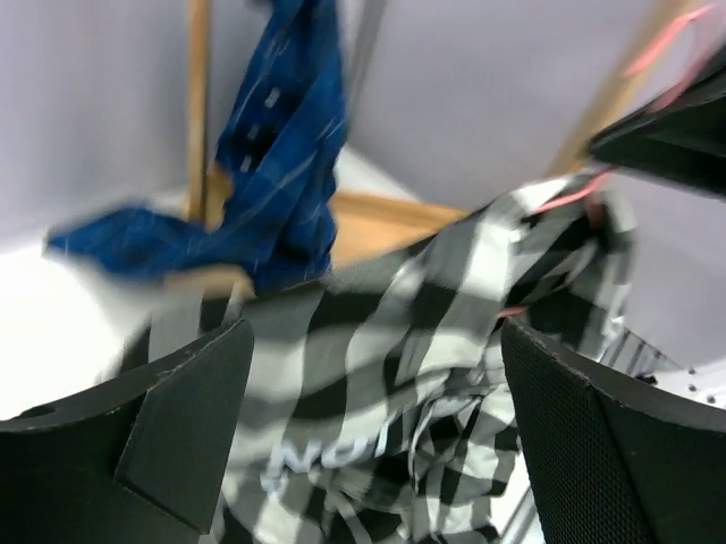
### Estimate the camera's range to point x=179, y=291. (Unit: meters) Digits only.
0.622

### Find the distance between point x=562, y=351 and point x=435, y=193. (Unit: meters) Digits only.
0.883

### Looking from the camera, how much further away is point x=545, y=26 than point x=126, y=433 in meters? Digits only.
0.624

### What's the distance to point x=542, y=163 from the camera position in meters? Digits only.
0.791

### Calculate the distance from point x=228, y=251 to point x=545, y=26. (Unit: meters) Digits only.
0.610

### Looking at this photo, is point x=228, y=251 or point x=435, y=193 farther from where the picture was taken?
point x=435, y=193

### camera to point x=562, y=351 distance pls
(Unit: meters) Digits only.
0.111

